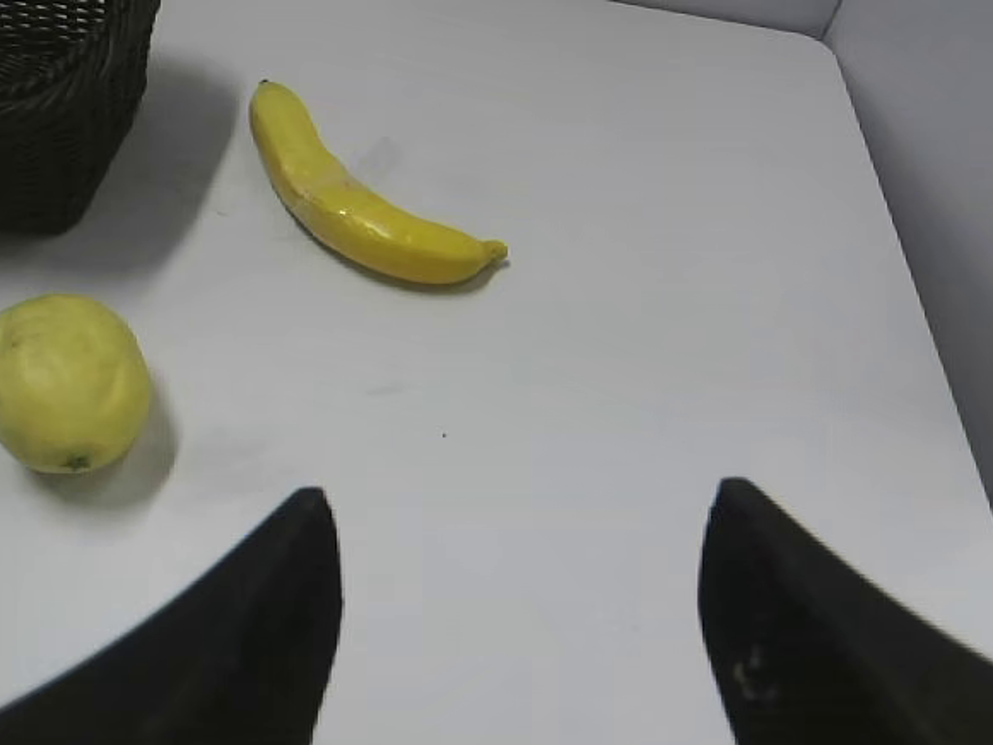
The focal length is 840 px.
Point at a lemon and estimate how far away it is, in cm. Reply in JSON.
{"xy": [65, 371], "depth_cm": 32.6}
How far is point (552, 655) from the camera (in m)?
0.34
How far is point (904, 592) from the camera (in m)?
0.37
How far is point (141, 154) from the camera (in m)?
0.49
